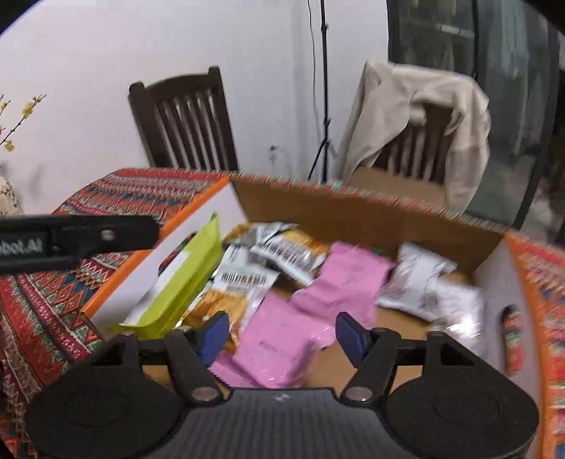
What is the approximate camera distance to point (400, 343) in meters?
0.083

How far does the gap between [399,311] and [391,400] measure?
0.186 m

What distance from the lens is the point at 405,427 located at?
0.136 feet

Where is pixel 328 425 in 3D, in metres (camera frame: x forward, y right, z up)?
(0.046, 0.010, -0.035)

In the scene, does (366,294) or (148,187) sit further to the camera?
(148,187)

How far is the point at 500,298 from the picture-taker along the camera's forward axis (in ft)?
0.574

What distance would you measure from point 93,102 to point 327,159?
4.273 ft

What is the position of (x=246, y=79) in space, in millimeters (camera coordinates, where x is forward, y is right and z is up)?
(1002, -168, 803)

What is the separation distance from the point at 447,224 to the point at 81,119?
766mm

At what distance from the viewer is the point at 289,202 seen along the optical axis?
28.5 cm

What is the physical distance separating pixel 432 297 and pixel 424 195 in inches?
29.33

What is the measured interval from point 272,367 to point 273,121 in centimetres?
142.4

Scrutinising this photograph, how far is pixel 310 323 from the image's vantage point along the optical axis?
0.200 meters

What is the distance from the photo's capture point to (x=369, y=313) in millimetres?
208

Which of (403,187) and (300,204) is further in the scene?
(403,187)

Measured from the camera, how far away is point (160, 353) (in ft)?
0.262

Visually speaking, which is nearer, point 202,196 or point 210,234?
point 210,234

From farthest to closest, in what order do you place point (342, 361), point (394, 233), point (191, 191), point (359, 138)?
point (359, 138) > point (191, 191) > point (394, 233) > point (342, 361)

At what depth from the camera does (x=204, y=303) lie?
0.663 feet

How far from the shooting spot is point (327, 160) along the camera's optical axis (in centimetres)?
150.7

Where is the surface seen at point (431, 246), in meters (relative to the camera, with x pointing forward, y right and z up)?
(0.244, 0.155, 0.009)

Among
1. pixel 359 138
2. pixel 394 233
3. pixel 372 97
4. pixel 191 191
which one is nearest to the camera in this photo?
pixel 394 233

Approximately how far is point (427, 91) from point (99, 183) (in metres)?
1.052
